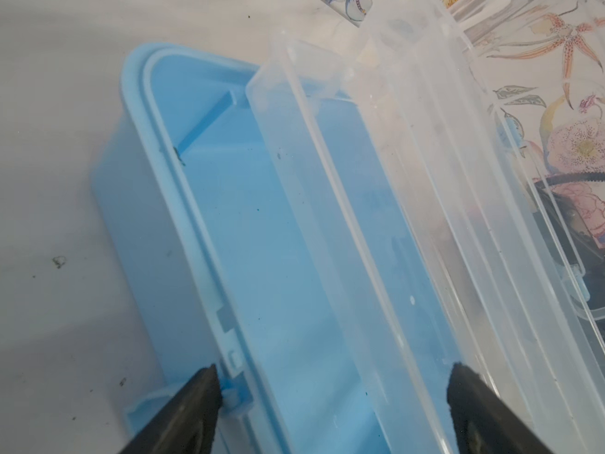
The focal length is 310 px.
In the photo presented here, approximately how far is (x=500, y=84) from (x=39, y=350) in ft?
2.45

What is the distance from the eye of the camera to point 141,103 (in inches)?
4.38

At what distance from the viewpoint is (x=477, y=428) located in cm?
7.6

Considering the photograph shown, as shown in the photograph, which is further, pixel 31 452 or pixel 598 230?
pixel 598 230

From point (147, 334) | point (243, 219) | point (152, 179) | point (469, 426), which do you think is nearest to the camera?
point (469, 426)

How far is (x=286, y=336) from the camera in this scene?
0.643ft

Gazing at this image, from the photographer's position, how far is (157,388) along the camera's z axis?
149 mm

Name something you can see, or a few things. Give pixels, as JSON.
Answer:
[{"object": "clear insert tray", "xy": [329, 189]}]

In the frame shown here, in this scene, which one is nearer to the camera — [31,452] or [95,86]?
[31,452]

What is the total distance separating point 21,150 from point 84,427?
0.347 feet

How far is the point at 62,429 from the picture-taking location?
4.95 inches

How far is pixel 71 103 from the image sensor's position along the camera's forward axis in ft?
0.52

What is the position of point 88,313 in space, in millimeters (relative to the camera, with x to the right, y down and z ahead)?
(-87, 33, 140)

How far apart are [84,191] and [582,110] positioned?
0.73 m

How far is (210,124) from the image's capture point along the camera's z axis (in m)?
0.18

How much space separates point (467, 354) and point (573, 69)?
60.6 centimetres

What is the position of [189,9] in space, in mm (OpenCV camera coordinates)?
(-83, -151, 233)

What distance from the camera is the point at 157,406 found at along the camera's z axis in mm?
141
